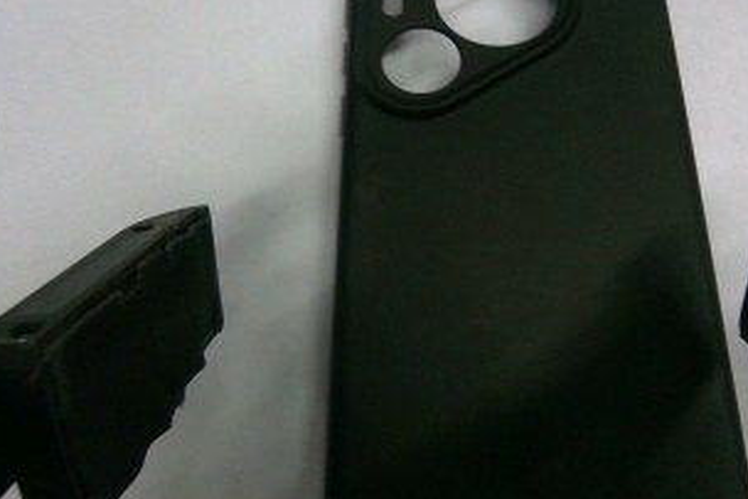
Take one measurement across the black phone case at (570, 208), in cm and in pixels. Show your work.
Physical size: about 7.6 cm
Edges: (340, 208), (702, 208)
Apparent size = 702 - 340 = 362 px
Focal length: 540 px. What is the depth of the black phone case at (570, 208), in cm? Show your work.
Distance from the camera = focal length * physical size / apparent size = 540 * 7.6 / 362 = 11.3 cm
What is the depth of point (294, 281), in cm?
11.4
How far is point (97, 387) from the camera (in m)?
0.062
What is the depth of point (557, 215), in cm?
11.1
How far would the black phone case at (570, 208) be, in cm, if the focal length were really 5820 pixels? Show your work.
Distance from the camera = focal length * physical size / apparent size = 5820 * 7.6 / 362 = 122.2 cm
